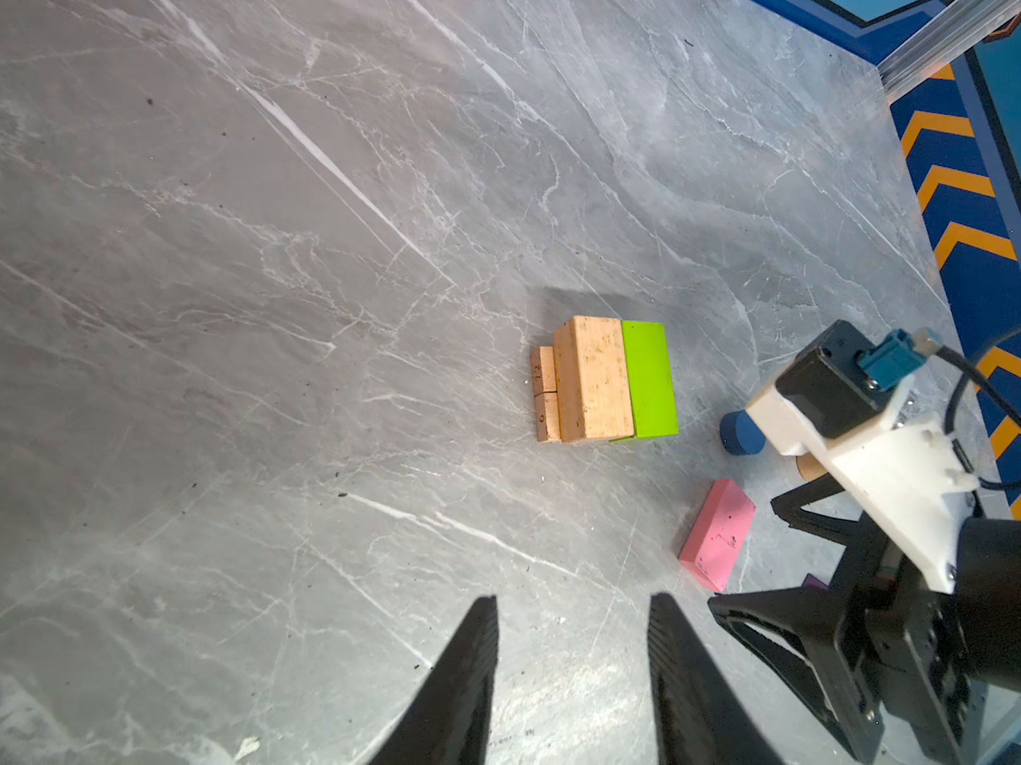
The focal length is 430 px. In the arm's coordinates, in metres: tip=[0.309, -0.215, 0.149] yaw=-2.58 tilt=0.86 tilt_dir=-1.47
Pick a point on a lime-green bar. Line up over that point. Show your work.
Lime-green bar: at (648, 359)
Where the gripper would land: (440, 561)
Gap right in the image ≈ 0.095 m
Gap up in the image ≈ 0.096 m
Image right, in the arm's axes = (cos(yaw), sin(yaw)) = (cos(-2.58), sin(-2.58)) = (-0.846, -0.533)
Image up, in the arm's axes = (-sin(yaw), cos(yaw)) = (0.533, -0.846)
Move = gap right × image right + gap up × image up = 0.095 × (-0.846, -0.533) + 0.096 × (0.533, -0.846) = (-0.029, -0.132) m
Target = tip + move = (0.309, -0.215) + (-0.029, -0.132) = (0.280, -0.347) m
Length of the move = √((-0.029)² + (-0.132)²) = 0.135 m
Lined up before moving (within 0.02 m)? 0.135 ≥ 0.02, so no
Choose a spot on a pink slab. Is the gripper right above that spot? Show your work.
Pink slab: at (728, 511)
Where the gripper would land: (440, 561)
Gap right in the image ≈ 0.178 m
Gap up in the image ≈ 0.020 m
Image right, in the arm's axes = (cos(yaw), sin(yaw)) = (cos(-2.58), sin(-2.58)) = (-0.846, -0.533)
Image up, in the arm's axes = (-sin(yaw), cos(yaw)) = (0.533, -0.846)
Move = gap right × image right + gap up × image up = 0.178 × (-0.846, -0.533) + 0.020 × (0.533, -0.846) = (-0.140, -0.112) m
Target = tip + move = (0.309, -0.215) + (-0.140, -0.112) = (0.169, -0.327) m
Length of the move = √((-0.140)² + (-0.112)²) = 0.179 m
Lined up (within 0.02 m)? 0.179 ≥ 0.02, so no
